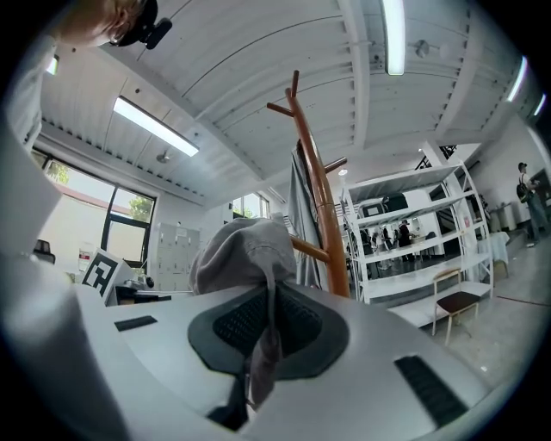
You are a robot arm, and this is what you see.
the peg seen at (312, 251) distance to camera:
0.196 m
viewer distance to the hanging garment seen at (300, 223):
0.344 m
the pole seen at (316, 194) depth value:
0.245 m
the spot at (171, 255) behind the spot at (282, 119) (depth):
0.536 m
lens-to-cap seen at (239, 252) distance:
0.111 m
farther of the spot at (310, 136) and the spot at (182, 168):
The spot at (182, 168)
